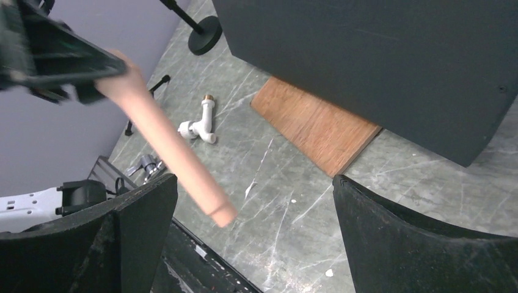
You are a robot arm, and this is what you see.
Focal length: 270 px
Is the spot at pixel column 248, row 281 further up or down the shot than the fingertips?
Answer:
Down.
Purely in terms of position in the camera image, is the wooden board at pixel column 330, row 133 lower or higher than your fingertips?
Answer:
Higher.
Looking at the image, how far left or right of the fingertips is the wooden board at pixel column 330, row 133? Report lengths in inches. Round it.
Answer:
Right by 4 in.
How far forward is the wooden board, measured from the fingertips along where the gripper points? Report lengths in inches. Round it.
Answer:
7 in.
